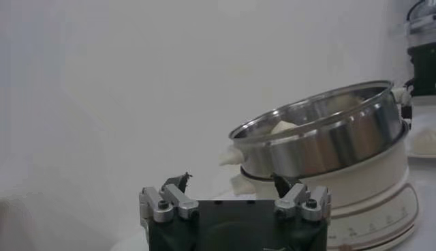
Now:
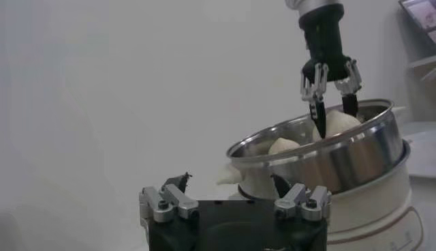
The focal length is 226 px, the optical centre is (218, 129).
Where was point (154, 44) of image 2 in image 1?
[154, 30]
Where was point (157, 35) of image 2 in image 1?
[157, 20]
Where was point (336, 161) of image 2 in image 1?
[335, 139]
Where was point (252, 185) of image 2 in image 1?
[254, 164]
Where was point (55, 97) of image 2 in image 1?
[58, 85]
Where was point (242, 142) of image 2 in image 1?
[245, 125]
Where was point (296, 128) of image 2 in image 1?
[297, 111]
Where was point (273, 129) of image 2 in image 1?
[275, 112]
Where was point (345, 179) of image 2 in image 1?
[344, 156]
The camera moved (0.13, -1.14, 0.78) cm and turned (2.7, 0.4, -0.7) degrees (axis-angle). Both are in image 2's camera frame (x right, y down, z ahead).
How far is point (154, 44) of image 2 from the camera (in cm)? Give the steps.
In image 1: (154, 30)
Lens distortion: small
Without the rotation = (154, 30) rotated by (-2.7, -0.4, 0.7) degrees = (155, 42)
Disparity in y = 42 - 44 = -2 px, too small to triangulate
Estimated depth ≈ 66.9 cm
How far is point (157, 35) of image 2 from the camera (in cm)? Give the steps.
In image 1: (157, 20)
Lens distortion: small
Without the rotation = (157, 20) rotated by (-2.7, -0.4, 0.7) degrees = (158, 32)
Disparity in y = 32 - 35 = -3 px, too small to triangulate
Estimated depth ≈ 67.0 cm
